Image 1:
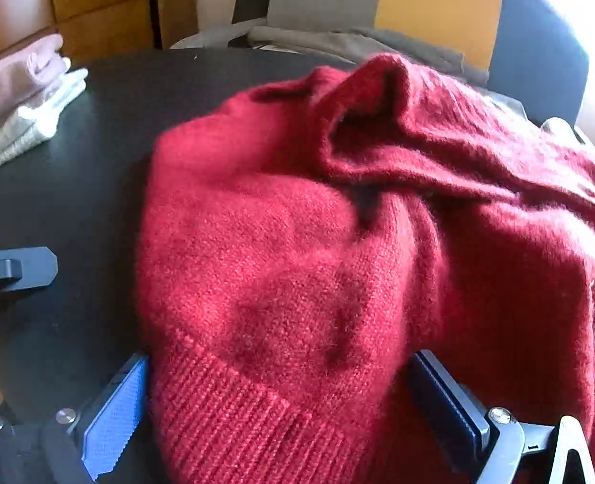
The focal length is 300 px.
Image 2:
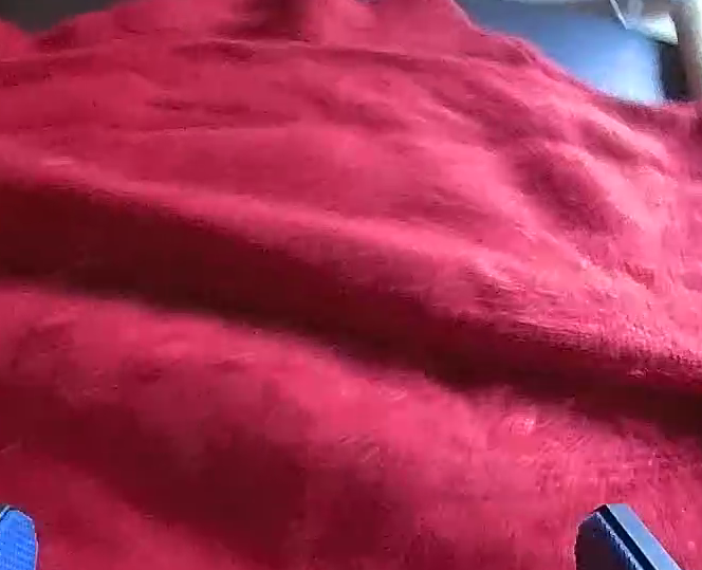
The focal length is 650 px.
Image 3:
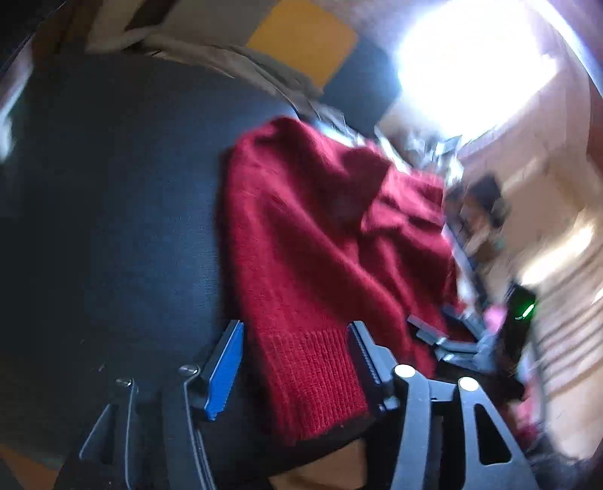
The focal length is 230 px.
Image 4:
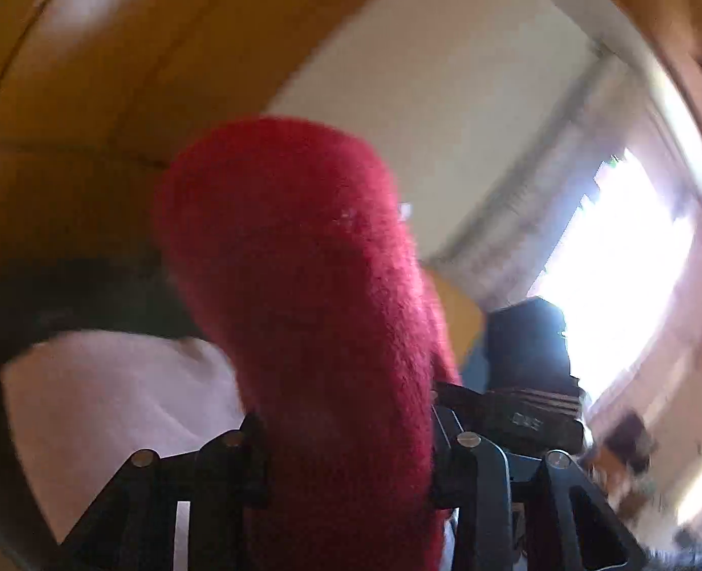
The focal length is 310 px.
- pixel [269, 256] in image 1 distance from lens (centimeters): 11.2
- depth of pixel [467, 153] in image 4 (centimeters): 125.6
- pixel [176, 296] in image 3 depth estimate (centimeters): 13.5
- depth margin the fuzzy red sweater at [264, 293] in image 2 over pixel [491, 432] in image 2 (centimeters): 2.4
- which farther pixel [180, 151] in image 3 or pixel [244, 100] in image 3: pixel [244, 100] in image 3
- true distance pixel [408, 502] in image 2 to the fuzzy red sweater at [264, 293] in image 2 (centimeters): 7.0
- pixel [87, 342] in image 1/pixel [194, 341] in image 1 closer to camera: pixel [194, 341] in image 1
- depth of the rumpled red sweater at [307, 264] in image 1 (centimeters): 11.1
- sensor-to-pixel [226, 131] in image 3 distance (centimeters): 23.0
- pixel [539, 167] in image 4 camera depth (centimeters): 121.2
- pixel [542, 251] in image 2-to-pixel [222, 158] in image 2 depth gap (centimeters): 2.8
